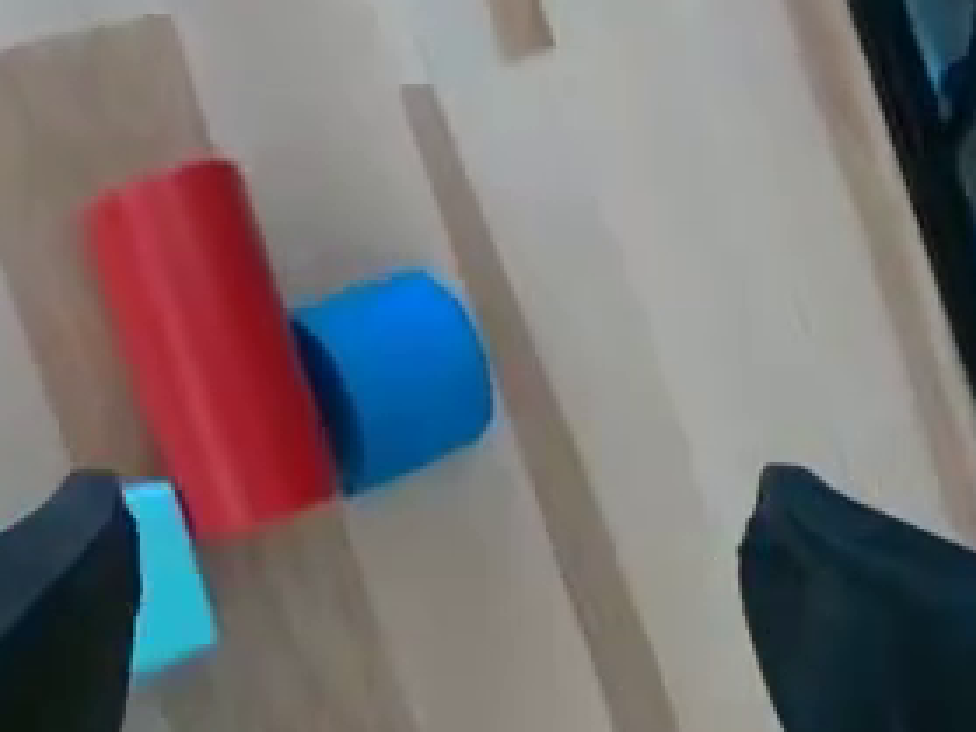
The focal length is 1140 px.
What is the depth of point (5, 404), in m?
0.20
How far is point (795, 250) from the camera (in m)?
0.28
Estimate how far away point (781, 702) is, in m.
0.10
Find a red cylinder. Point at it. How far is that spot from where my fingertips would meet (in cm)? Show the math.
Where the fingertips would meet: pixel (438, 531), depth ≈ 11.0 cm
Red cylinder: pixel (176, 253), depth ≈ 18.8 cm
Forward = object depth - fingertip depth = 18.8 - 11.0 = 7.8 cm
Right of the fingertips ≈ -3.6 cm
Down from the fingertips ≈ -3.2 cm
Straight-line distance = √(forward² + right² + down²) = √(7.8² + (-3.6)² + (-3.2)²) = 9.2 cm
